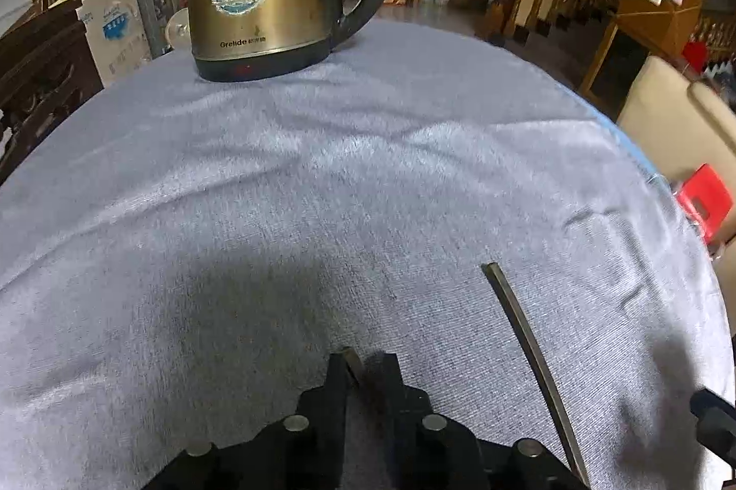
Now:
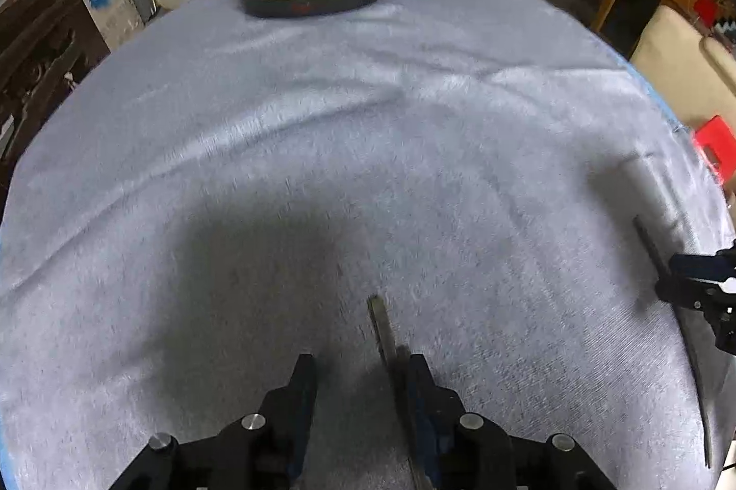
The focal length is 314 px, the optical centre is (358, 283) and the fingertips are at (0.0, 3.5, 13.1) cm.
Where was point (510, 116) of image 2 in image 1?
[420, 178]
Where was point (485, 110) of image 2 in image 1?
[390, 173]
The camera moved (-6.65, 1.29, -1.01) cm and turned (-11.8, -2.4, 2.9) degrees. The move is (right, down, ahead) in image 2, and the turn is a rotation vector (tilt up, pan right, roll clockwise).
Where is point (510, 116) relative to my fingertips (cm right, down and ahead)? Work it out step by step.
Match in image 1: (420, 178)
Lens distortion: too large to triangulate
Depth ≈ 18.3 cm
Right of the camera ≈ 11.0 cm
Down from the camera ≈ -12.1 cm
Offset = (right, down, depth) - fingertips = (11.0, -12.1, 18.3) - (0.0, 3.5, 13.1) = (11.0, -15.6, 5.2) cm
Between the fingers? no
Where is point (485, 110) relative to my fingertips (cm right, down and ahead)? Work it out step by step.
Match in image 1: (390, 173)
Lens distortion: too large to triangulate
Depth ≈ 18.3 cm
Right of the camera ≈ 8.9 cm
Down from the camera ≈ -12.2 cm
Offset = (right, down, depth) - fingertips = (8.9, -12.2, 18.3) - (0.0, 3.5, 13.1) = (8.9, -15.7, 5.2) cm
Between the fingers? no
